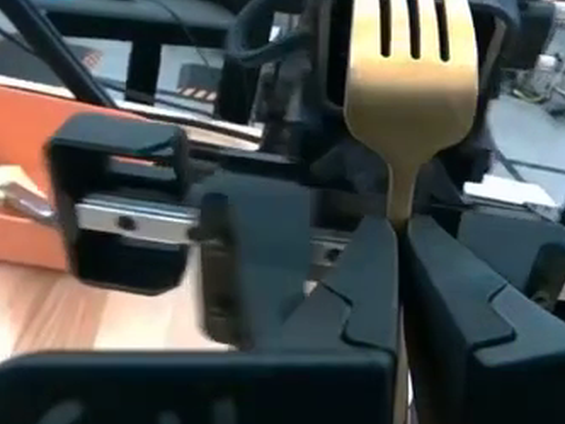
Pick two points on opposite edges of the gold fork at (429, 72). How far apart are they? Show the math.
True size: about 2.3 cm
Endpoints: (349, 66), (478, 76)
Size in the image = sqrt((478 - 349)^2 + (76 - 66)^2) = 129 px
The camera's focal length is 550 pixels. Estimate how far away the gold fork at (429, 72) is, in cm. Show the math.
Distance = focal length * true size / size in the image = 550 * 2.3 / 129 = 9.8 cm
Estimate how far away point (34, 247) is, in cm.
39.5
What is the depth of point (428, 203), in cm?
15.9
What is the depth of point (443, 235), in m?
0.094
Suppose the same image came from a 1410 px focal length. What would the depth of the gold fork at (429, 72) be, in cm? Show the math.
Distance = focal length * true size / size in the image = 1410 * 2.3 / 129 = 25.1 cm
